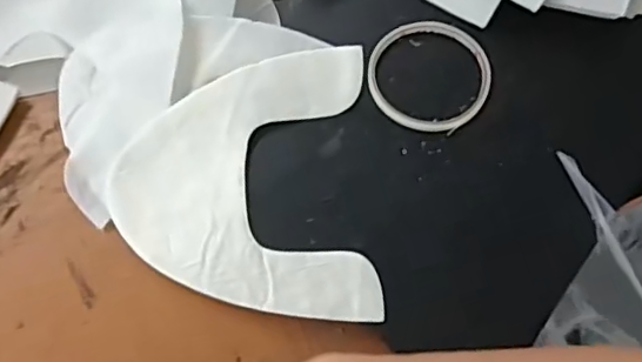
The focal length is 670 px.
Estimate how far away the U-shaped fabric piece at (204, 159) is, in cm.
43.6
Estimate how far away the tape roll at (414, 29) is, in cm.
46.8
